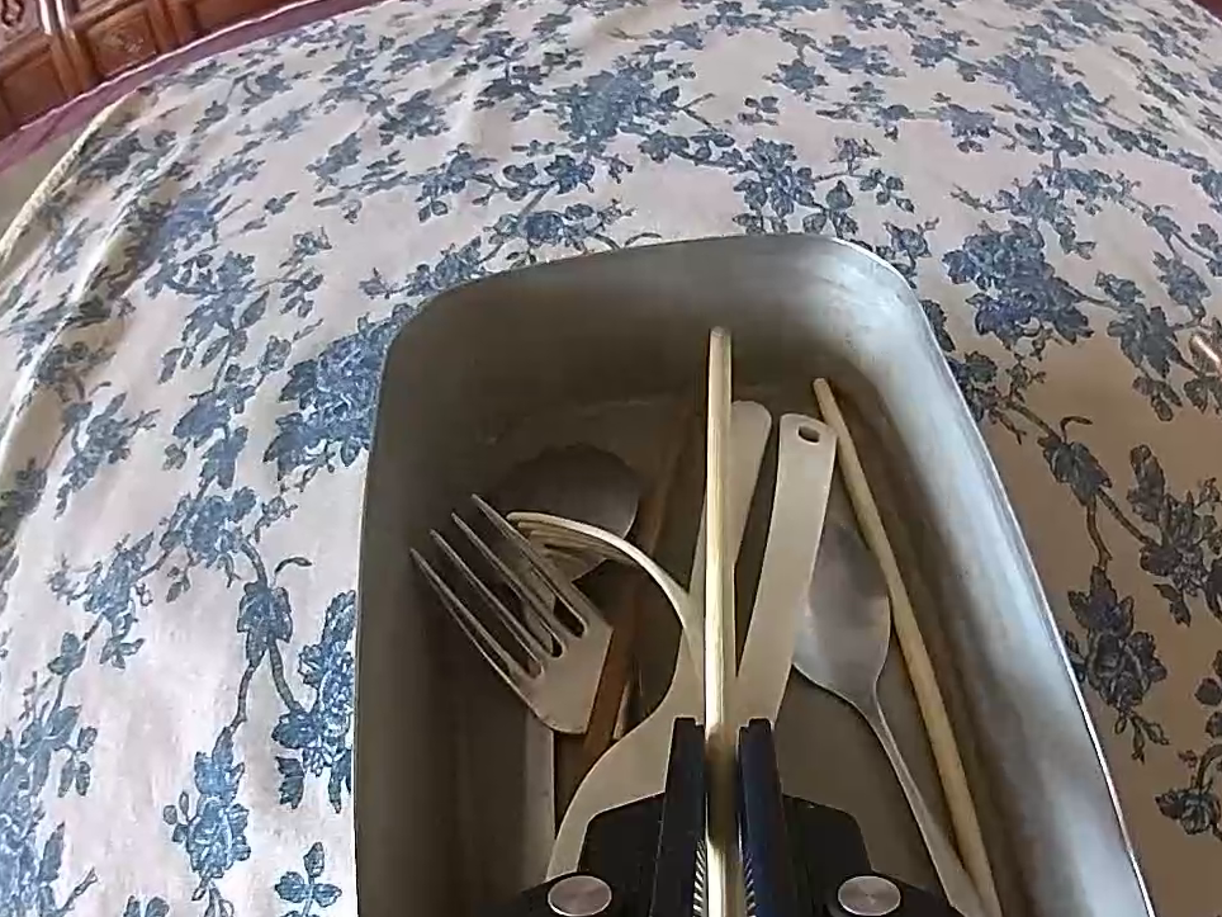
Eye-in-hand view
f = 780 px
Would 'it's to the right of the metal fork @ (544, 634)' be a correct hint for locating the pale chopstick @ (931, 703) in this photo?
Yes.

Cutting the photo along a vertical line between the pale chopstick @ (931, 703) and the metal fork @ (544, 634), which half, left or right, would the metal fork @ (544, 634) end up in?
Left.

